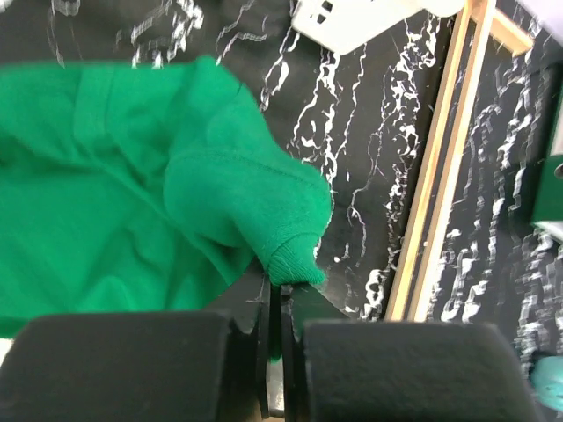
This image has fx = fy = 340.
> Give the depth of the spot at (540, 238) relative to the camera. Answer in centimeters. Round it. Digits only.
54
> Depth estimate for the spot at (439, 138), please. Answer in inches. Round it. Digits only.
17
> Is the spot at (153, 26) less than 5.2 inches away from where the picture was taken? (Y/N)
N.
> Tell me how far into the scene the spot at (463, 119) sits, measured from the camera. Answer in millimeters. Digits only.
414
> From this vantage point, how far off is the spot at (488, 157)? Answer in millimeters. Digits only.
498
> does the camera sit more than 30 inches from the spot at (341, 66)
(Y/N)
N.
